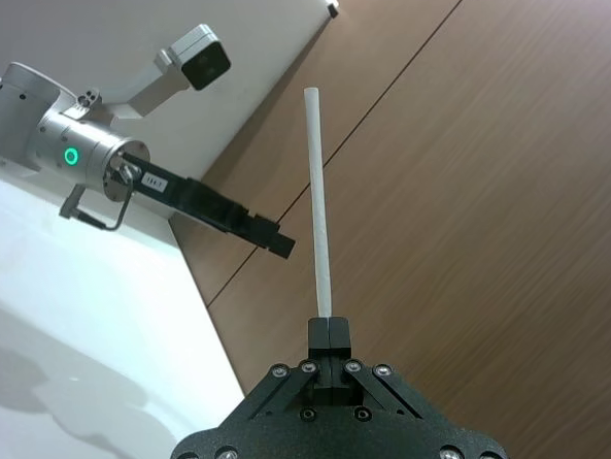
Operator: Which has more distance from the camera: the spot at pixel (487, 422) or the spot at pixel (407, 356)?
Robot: The spot at pixel (407, 356).
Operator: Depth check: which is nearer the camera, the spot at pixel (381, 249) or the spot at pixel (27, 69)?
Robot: The spot at pixel (27, 69).
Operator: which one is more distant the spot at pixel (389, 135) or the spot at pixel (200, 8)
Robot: The spot at pixel (200, 8).
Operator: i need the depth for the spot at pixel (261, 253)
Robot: 0.754 m.
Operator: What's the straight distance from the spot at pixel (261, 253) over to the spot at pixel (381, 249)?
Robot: 0.255 m.
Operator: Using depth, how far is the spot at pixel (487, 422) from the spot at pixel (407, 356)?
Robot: 0.113 m.
